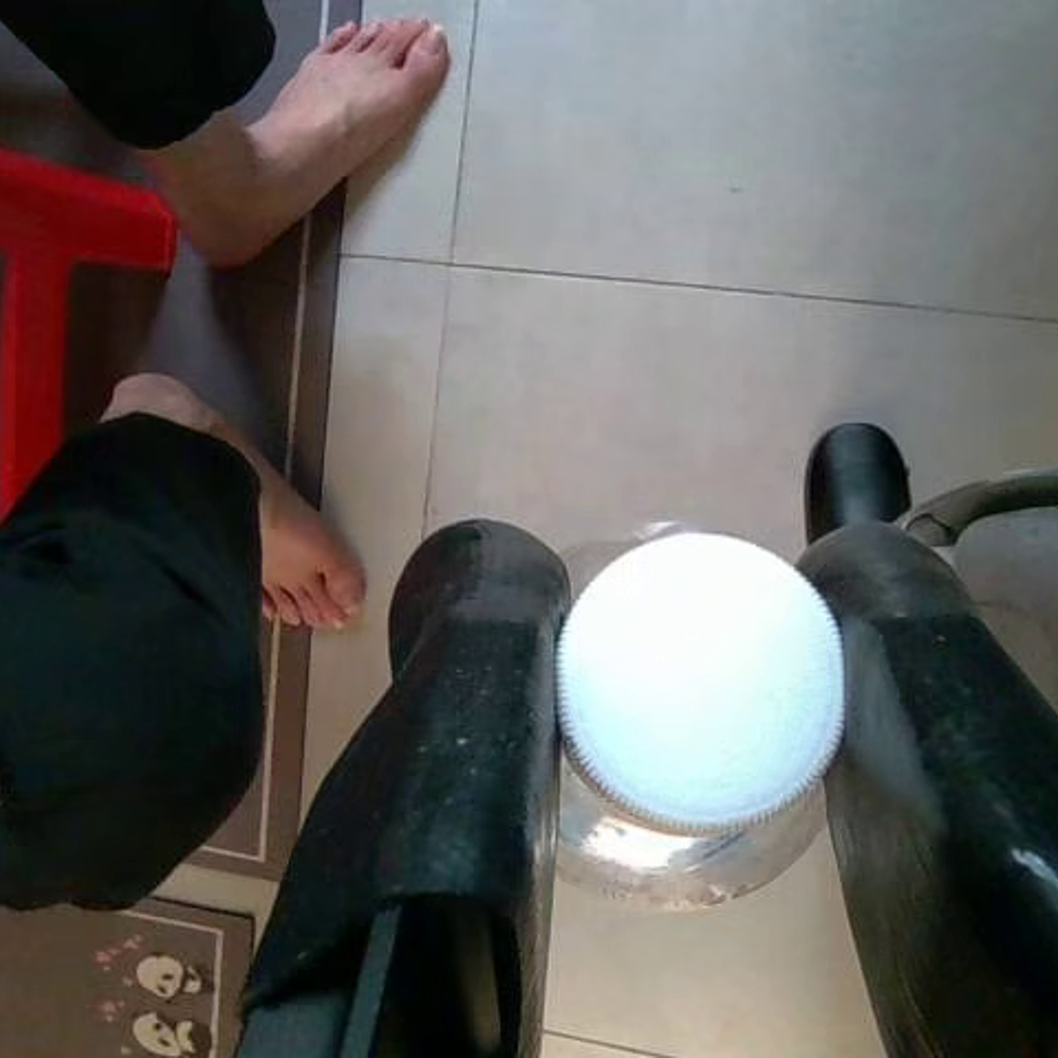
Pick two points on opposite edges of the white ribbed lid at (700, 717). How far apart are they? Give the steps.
Real span ≈ 2.8 cm
Edges: (700, 534), (700, 832)
Apparent span = 832 − 534 = 298 px
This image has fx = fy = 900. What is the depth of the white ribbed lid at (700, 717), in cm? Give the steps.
Distance from the camera = focal length × real span ÷ apparent span = 900 × 2.8 ÷ 298 = 8.5 cm
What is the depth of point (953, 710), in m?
0.07
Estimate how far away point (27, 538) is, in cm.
31.7
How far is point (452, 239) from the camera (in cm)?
64.9
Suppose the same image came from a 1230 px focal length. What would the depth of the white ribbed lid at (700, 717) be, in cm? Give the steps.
Distance from the camera = focal length × real span ÷ apparent span = 1230 × 2.8 ÷ 298 = 11.6 cm
